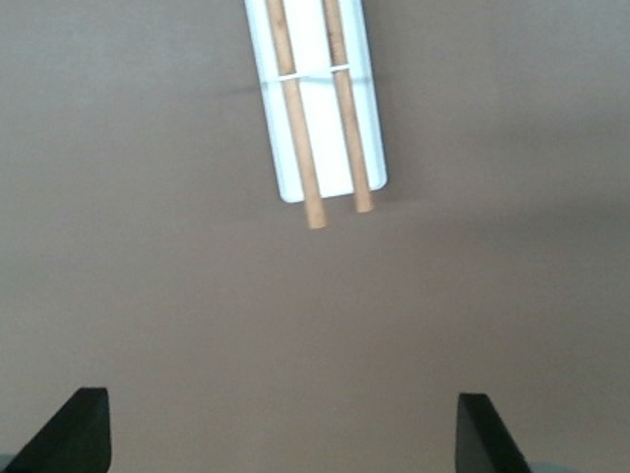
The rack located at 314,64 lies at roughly 55.5 cm from the camera.
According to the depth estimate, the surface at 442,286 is 61.9 cm from the camera.
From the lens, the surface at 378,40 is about 55.8 cm away.
